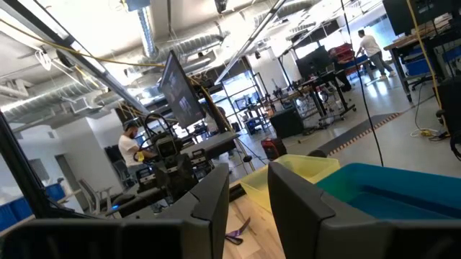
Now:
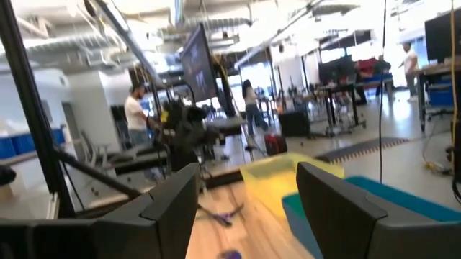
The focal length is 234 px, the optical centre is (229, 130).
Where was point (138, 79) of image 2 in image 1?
[126, 116]
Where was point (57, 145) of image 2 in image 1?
[54, 202]
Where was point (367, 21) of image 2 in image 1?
[331, 12]
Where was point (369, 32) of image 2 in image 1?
[335, 20]
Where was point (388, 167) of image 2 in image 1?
[387, 144]
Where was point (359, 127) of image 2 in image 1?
[349, 112]
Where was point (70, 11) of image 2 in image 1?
[46, 66]
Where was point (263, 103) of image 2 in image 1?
[252, 110]
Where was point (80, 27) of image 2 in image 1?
[58, 79]
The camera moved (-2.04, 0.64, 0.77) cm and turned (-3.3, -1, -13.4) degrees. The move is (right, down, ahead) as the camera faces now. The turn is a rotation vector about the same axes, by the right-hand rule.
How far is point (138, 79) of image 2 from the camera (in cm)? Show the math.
Same point in image 1: (126, 116)
Lens distortion: small
With the camera's turn undone = (126, 116) rotated by (3.3, 1, 13.4) degrees = (138, 80)
Parallax in y = 80 - 79 = 1 px, too small to triangulate
Depth by eye ≈ 496.1 cm
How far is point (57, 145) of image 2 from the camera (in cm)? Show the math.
Same point in image 1: (54, 202)
Lens distortion: small
With the camera's turn undone = (54, 202) rotated by (3.3, 1, 13.4) degrees = (52, 146)
Parallax in x = 52 - 57 = -5 px, too small to triangulate
Depth by eye ≈ 68.5 cm
